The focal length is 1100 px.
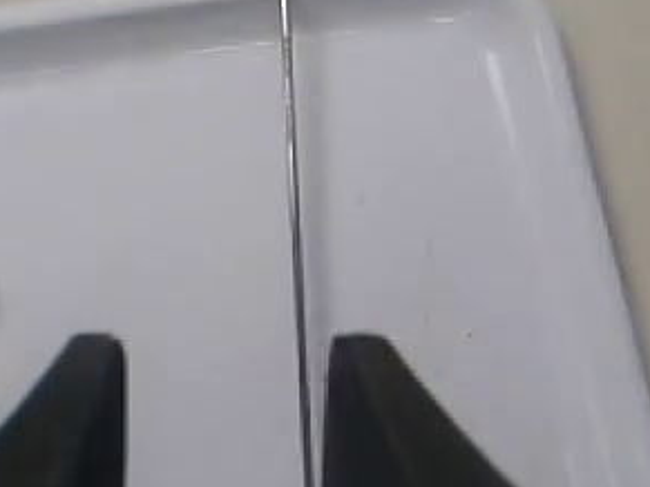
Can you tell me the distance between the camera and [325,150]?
0.28 meters

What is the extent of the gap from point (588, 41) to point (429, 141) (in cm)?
5.1

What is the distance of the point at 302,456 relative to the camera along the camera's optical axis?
0.27 meters

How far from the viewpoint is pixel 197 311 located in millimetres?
272

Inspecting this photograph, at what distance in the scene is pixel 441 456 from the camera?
3.70 inches

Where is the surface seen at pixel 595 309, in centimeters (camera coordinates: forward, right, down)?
(27.9, 6.5, 1.5)

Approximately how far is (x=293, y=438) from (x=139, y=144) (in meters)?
0.08

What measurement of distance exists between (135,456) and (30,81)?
0.317 feet

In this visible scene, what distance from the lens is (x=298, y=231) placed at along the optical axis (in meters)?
0.28

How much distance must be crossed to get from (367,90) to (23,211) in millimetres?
92

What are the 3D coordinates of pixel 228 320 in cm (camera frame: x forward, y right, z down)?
(27.3, -2.4, 1.9)

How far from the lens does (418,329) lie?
0.28 m

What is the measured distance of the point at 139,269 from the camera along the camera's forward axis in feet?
0.89

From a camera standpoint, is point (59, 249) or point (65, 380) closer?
point (65, 380)

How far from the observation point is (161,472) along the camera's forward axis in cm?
26.8

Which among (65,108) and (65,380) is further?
(65,108)

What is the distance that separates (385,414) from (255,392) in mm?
174

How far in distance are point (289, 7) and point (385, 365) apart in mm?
187

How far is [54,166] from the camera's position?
0.893 feet

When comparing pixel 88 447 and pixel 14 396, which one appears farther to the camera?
pixel 14 396

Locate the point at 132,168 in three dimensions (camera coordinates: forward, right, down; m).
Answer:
(0.274, -0.048, -0.019)
